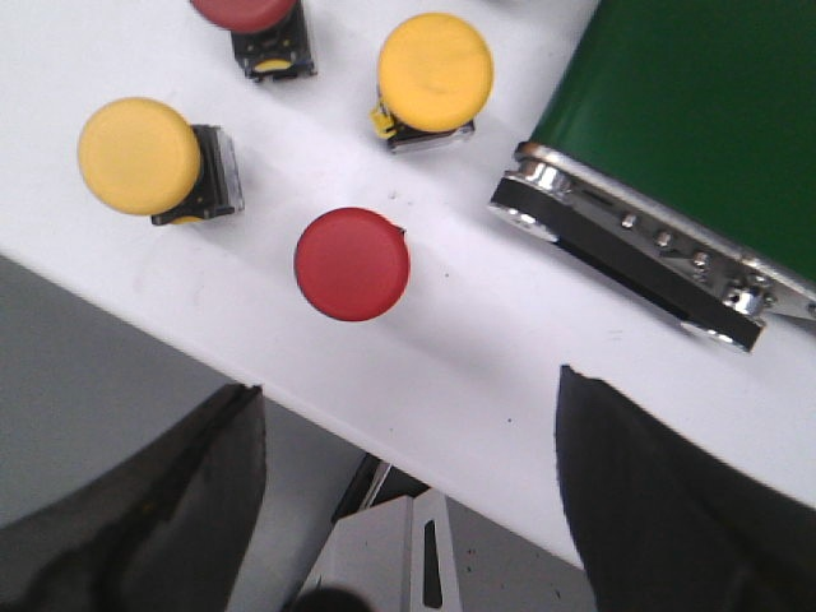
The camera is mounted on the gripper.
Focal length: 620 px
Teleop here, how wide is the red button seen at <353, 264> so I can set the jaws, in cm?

roughly 3.8 centimeters

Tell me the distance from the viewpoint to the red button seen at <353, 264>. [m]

roughly 0.206 meters

